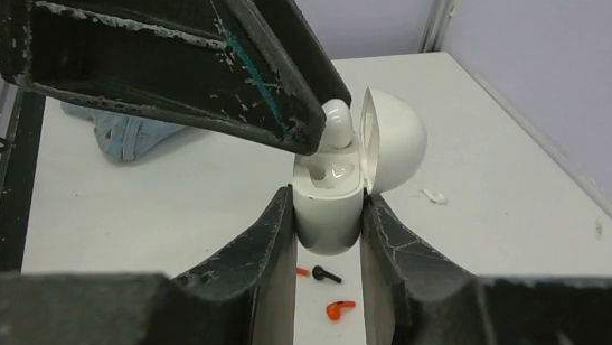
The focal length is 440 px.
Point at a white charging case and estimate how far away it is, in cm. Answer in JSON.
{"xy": [377, 160], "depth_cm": 11.9}
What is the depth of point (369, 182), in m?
0.12
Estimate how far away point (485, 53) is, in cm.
79.2
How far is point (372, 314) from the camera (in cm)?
10.5
